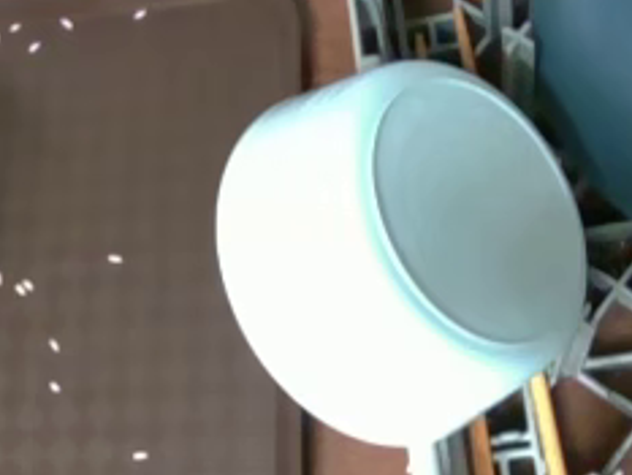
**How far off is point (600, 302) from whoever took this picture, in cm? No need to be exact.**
Close to 36 cm.

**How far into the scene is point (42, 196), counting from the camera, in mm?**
Somewhere near 442 mm.

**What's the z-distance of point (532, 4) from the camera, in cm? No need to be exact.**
Somewhere near 33 cm.

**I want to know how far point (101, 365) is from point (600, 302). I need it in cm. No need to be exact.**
My estimate is 22 cm.

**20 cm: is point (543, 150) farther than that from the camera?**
Yes.

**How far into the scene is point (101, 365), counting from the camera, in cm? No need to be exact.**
41 cm, roughly.

